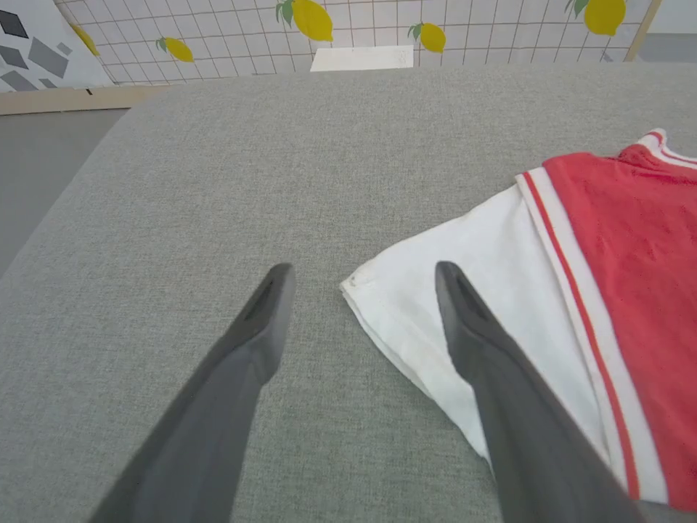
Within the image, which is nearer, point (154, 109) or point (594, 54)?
point (154, 109)

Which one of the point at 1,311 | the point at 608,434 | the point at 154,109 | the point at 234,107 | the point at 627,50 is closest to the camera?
the point at 608,434

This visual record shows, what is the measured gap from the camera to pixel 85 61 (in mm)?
868

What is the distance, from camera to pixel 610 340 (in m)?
0.155

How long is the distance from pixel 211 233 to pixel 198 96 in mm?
193

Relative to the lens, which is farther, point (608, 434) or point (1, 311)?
point (1, 311)

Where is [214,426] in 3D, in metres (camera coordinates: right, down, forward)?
(-0.024, 0.030, 0.065)

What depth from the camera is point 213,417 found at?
0.065 metres

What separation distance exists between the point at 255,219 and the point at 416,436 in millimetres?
157

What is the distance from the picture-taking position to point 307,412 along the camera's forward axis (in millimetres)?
164

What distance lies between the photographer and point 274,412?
0.546 feet

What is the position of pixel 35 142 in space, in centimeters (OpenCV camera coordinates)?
(-92.0, -34.8, 99.5)

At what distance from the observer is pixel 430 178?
22.9cm

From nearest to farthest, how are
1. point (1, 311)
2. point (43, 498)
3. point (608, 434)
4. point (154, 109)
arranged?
point (608, 434) → point (43, 498) → point (1, 311) → point (154, 109)

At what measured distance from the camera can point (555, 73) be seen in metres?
0.295

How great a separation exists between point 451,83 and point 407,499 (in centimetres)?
30.0

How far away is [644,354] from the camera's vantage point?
0.478 feet

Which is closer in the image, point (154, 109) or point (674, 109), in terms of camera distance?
point (674, 109)

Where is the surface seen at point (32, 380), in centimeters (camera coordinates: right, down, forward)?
(-17.7, 6.7, 19.4)

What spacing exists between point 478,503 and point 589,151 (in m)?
0.218

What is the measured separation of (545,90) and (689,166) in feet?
0.394

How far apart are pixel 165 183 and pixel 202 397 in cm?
24.4

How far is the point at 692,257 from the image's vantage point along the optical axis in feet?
0.555
